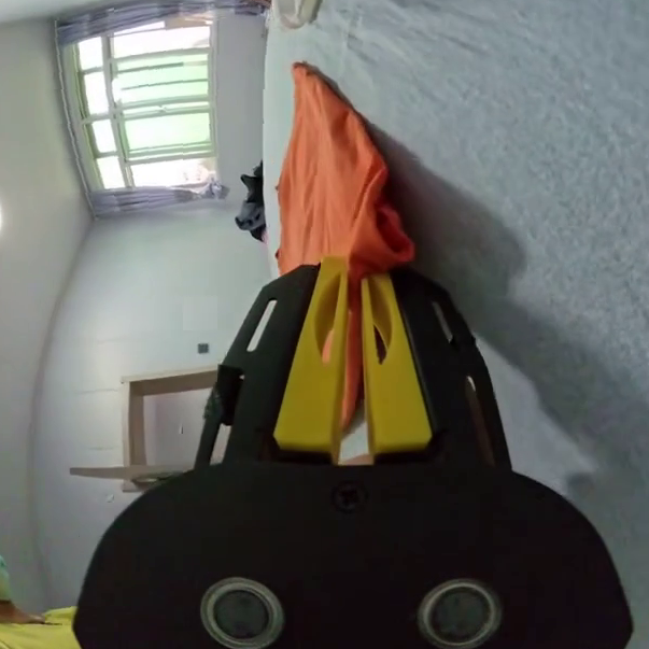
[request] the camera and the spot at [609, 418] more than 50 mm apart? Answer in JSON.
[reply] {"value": true}
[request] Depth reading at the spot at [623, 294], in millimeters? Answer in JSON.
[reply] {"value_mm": 74}
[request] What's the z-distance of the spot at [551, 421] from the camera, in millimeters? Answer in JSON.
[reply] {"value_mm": 116}
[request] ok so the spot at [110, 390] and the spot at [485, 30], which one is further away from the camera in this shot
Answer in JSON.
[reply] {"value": "spot at [110, 390]"}
